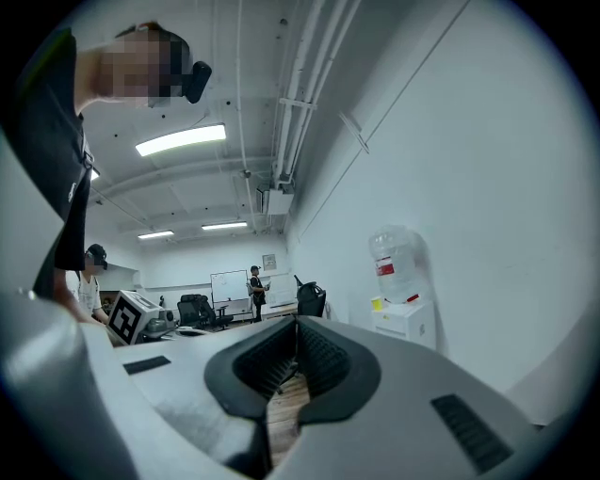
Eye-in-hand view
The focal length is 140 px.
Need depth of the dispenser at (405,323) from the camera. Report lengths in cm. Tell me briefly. Approximately 56 cm.
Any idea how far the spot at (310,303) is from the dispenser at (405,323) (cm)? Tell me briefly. Roughly 80 cm in a straight line.
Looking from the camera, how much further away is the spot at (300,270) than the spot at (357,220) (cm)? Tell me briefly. 225 cm farther.
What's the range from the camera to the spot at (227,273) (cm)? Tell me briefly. The spot at (227,273) sits about 412 cm away.
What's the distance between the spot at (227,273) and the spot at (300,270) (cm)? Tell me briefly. 239 cm
